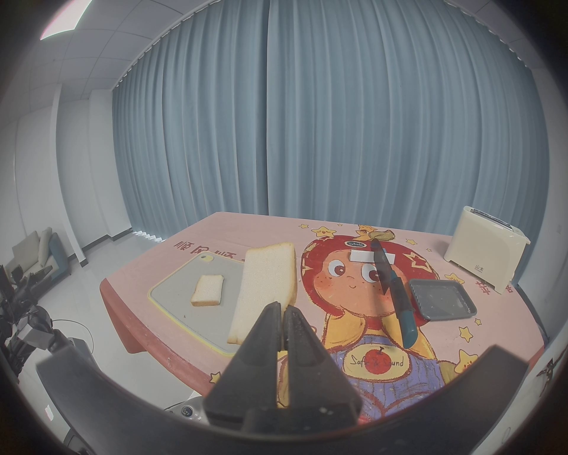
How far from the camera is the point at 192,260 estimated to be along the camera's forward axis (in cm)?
36.3

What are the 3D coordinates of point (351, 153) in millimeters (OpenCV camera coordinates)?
(426, -468, 870)

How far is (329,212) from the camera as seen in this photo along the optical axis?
107.8cm

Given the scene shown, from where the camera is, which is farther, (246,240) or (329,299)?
(246,240)

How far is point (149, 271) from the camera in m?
0.32

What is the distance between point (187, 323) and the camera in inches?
7.96

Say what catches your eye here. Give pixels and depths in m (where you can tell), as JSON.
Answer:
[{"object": "toaster", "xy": [487, 245]}, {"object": "upright bread slice", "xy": [266, 285], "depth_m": 0.101}]

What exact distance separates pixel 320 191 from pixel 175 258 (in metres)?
0.94

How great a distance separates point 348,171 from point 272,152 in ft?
1.71

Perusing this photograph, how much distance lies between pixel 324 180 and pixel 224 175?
815mm

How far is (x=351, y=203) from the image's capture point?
0.99m

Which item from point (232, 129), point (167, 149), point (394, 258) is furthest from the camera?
point (167, 149)

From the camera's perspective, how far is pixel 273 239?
47.1 cm

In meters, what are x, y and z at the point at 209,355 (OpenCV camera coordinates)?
(-0.104, 0.178, 0.162)

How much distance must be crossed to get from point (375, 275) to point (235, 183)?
1.17 m

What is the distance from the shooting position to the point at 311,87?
786 millimetres

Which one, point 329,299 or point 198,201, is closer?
point 329,299

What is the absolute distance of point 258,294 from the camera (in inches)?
3.87
